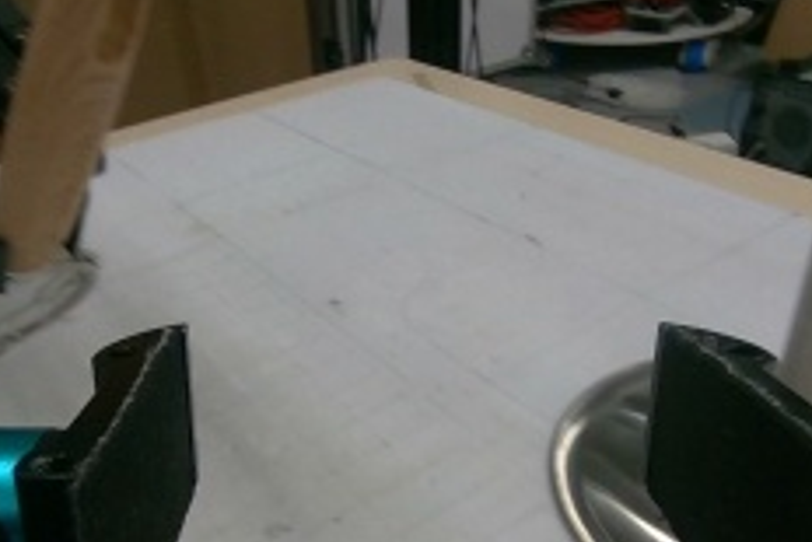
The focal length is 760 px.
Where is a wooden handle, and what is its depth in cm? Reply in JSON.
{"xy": [82, 43], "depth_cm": 13.1}
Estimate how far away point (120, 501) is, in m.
0.076
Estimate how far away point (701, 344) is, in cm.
9.3
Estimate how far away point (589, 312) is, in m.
0.355
